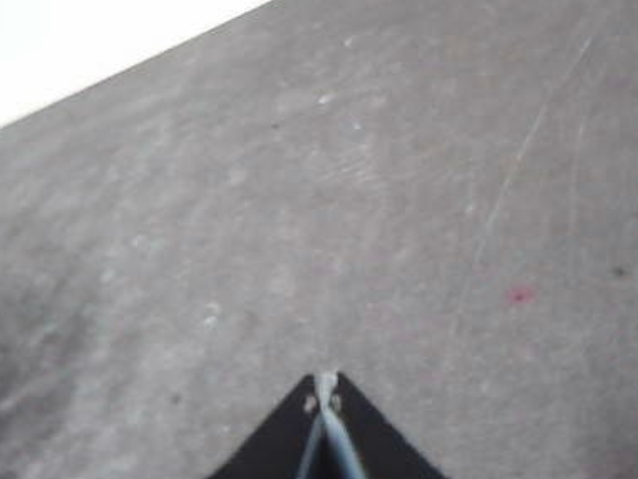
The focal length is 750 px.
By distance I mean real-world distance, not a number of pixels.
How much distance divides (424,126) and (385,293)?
131 millimetres

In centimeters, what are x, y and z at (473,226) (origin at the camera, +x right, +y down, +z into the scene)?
(6.9, -0.6, 33.5)

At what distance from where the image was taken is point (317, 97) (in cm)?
51.9

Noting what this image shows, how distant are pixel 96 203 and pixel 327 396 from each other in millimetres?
469

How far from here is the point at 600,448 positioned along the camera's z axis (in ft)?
0.747

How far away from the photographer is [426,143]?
16.04 inches

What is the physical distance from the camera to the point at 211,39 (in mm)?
739

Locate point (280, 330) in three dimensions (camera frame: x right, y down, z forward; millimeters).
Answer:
(-18, 42, 342)

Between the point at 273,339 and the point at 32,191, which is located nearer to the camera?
the point at 273,339

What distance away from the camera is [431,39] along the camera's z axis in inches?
19.96

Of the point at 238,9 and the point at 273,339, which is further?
the point at 238,9

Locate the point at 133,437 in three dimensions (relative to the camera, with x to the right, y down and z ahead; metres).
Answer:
(-0.082, 0.087, 0.332)

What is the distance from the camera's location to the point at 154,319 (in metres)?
0.398

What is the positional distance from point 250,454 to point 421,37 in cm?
45.8

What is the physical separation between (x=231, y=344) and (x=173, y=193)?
0.184 meters

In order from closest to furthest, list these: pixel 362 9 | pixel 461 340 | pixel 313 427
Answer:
pixel 313 427, pixel 461 340, pixel 362 9

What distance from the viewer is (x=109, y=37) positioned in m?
0.784

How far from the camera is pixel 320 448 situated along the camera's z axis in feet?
0.364

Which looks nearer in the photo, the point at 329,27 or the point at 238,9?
the point at 329,27

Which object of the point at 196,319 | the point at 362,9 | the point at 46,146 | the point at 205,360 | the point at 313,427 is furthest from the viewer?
the point at 46,146

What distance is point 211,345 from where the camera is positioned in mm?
357

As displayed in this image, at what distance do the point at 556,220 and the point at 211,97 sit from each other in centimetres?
36.8

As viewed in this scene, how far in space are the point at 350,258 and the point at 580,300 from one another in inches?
4.62
